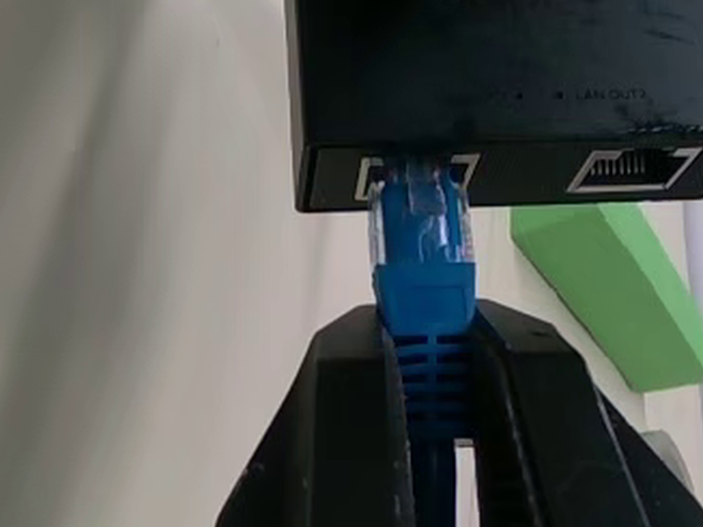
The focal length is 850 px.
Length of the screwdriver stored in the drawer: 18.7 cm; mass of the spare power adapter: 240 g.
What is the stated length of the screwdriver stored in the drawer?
The stated length of the screwdriver is 18.7 cm.
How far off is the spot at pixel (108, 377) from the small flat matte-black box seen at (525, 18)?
Roughly 134 millimeters.
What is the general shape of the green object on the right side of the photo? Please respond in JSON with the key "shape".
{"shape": "rectangular block"}
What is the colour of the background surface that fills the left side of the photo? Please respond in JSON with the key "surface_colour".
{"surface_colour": "white"}
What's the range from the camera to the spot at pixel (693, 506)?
Roughly 68 millimeters from the viewpoint.
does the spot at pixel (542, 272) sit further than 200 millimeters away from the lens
yes
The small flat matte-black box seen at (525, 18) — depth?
Approximately 110 millimeters.
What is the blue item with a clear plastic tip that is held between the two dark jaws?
It is an Ethernet cable connector.
